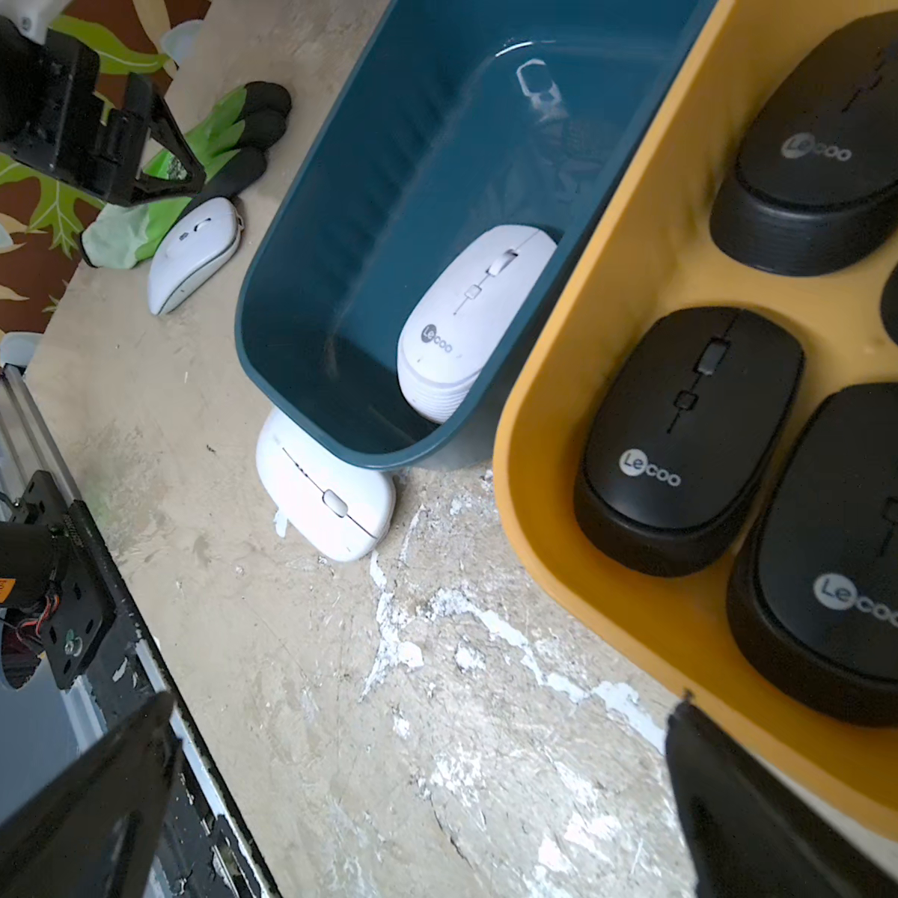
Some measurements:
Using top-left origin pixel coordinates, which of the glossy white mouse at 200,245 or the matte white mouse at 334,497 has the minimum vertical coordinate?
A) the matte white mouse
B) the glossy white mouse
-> B
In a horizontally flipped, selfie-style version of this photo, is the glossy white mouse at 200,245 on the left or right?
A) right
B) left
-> A
